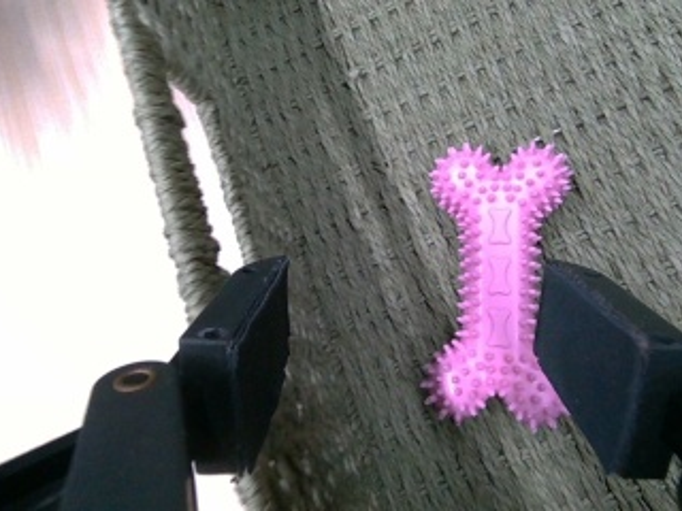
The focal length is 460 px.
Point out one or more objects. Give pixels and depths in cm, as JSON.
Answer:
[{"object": "bone toy", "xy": [501, 277], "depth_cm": 17.9}]

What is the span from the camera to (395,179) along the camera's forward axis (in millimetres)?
227

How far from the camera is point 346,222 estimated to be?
230mm

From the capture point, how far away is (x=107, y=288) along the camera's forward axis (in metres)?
0.265

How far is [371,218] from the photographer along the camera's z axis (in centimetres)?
22.7

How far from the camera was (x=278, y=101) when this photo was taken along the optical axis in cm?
25.2

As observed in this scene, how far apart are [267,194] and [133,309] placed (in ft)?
0.344

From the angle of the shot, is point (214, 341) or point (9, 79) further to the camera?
point (9, 79)

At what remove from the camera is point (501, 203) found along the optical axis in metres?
0.185

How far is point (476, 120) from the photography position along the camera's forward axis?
0.222m

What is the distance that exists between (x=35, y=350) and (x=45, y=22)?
0.213m

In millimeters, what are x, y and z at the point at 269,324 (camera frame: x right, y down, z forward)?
(-13, 13, 86)

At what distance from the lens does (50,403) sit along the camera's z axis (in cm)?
26.1

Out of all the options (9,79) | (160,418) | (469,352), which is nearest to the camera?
(160,418)

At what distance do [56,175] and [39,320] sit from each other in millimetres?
87

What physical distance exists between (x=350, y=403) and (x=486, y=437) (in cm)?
6.1

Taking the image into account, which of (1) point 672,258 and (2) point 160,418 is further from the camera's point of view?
(1) point 672,258

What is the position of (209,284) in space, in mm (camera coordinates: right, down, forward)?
(-32, 7, 115)
